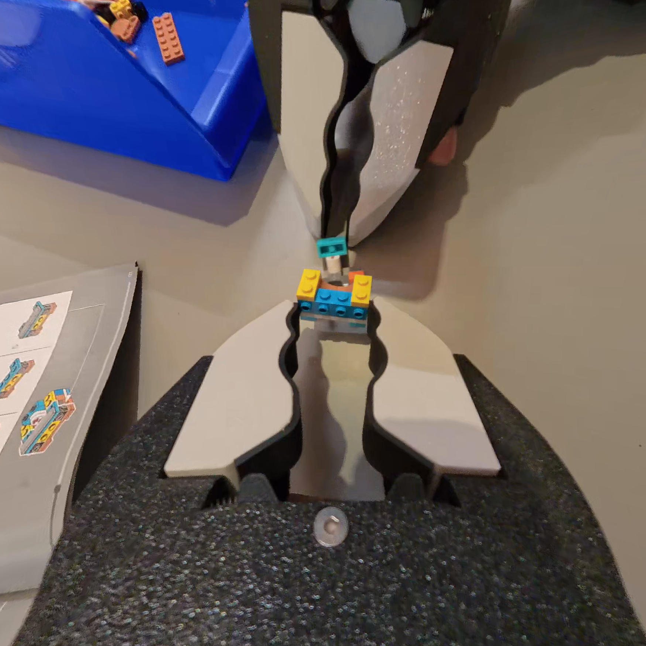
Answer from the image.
Question: How far from the camera would you say the spot at [169, 229] is? In cm, please.
Answer: approx. 20.3 cm

Question: Estimate, in the real 3D scene, the distance from the open instruction booklet located at [56, 391] to the brown plate located at [168, 38]. In cm, please.
Answer: approx. 27.0 cm

Question: Depth estimate for the brown plate located at [168, 38], please. In cm, please.
Answer: approx. 23.8 cm

Question: Report the depth value at the blue bin located at [94, 96]. In cm, please.
Answer: approx. 15.5 cm

Question: Identify the one closer to the camera: the open instruction booklet located at [56, 391] or the spot at [35, 222].
Answer: the open instruction booklet located at [56, 391]

Question: Depth to the spot at [608, 641], please. In cm, please.
Answer: approx. 3.9 cm

